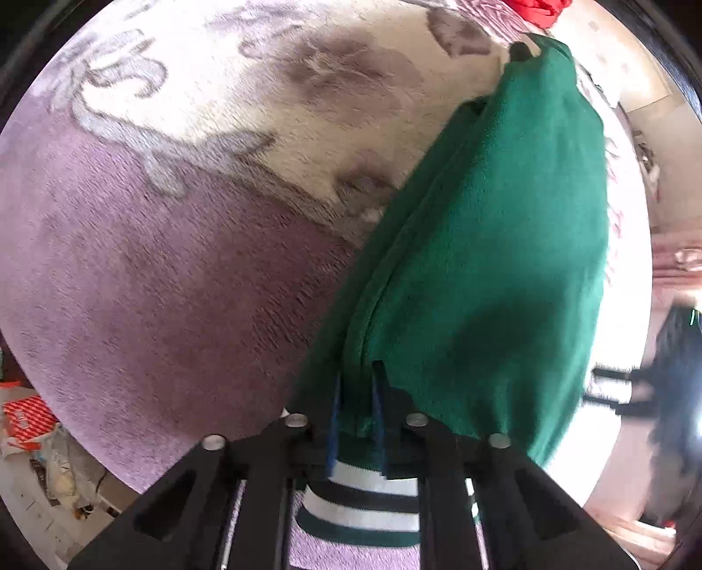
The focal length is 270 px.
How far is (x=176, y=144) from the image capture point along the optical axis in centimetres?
13.2

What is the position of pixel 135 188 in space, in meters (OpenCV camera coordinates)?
(-0.148, -0.073, 0.125)

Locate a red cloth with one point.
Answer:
[537, 8]

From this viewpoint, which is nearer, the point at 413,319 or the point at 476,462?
the point at 476,462

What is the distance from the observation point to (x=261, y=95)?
0.149m

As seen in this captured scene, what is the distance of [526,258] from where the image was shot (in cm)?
15.3

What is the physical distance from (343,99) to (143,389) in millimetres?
249

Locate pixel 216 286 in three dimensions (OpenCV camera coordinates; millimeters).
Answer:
(-81, -6, 144)

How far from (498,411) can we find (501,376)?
2.4 centimetres

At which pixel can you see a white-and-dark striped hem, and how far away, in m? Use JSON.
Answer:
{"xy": [363, 504], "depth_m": 0.093}

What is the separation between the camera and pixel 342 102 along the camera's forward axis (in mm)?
167

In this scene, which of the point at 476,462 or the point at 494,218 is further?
the point at 494,218

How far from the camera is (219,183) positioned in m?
0.143

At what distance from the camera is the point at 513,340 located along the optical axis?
0.152m

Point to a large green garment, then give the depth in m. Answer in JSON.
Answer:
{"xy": [491, 245], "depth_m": 0.146}

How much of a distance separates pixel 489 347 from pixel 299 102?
0.215m

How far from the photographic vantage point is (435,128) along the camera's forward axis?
0.190 m

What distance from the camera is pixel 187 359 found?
13.5 centimetres

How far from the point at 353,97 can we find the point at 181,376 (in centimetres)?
23.2
